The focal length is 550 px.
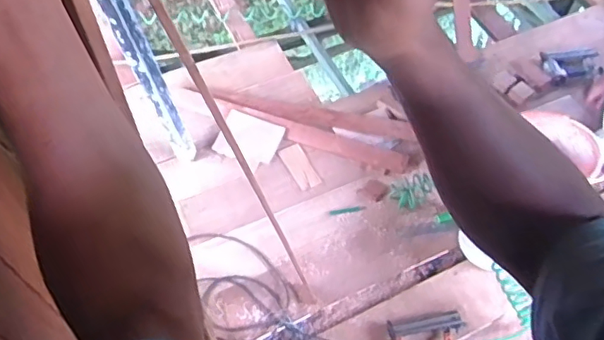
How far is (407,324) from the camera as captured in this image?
1.470m

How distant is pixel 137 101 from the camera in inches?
66.81

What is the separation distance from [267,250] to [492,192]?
130.7 centimetres

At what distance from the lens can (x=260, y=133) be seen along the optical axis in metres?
1.911

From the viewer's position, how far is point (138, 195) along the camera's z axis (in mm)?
361

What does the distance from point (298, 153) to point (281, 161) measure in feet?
0.210

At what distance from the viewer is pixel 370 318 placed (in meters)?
1.507

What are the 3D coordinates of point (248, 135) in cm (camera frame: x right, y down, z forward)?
(-18.6, -11.8, 190.8)

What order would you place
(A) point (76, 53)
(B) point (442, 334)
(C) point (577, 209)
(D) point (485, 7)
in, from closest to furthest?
(A) point (76, 53)
(C) point (577, 209)
(B) point (442, 334)
(D) point (485, 7)

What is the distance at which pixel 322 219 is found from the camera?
1.729 metres

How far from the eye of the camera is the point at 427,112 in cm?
36.6

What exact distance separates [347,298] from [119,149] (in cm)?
131.5

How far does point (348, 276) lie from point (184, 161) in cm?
66.2

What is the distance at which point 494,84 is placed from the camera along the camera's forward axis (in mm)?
1967

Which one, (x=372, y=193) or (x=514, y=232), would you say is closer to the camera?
(x=514, y=232)

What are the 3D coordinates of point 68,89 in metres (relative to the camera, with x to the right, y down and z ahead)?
(-0.137, -0.047, 0.325)

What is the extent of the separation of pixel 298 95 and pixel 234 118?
249mm

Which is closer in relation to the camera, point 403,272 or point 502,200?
point 502,200

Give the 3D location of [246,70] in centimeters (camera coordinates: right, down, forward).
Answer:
(-21.0, -37.8, 209.5)

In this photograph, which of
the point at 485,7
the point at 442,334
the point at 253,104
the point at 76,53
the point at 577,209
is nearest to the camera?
the point at 76,53

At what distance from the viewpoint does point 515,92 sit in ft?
6.250

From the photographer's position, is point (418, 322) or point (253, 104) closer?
point (418, 322)

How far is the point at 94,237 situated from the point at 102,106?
82 mm
